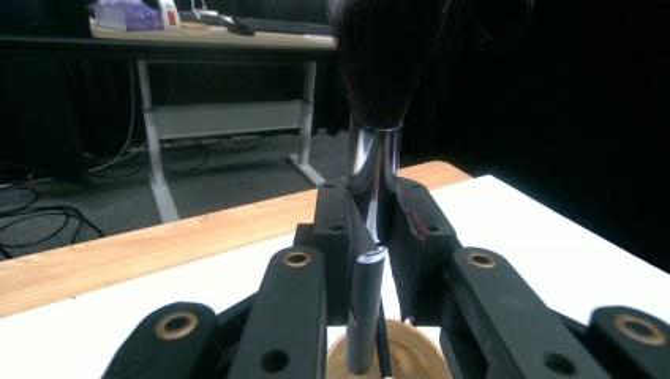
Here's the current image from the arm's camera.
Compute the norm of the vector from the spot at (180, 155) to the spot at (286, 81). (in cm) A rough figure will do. ~74 centimeters
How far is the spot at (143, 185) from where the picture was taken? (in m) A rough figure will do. Roughly 1.64 meters from the viewpoint.
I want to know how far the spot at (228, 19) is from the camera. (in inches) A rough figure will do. It's about 49 inches away.
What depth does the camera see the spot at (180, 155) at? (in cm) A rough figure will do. Close to 191 centimeters.
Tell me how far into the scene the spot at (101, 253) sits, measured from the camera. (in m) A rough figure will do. Somewhere near 0.36 meters.
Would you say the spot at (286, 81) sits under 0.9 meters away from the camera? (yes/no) no
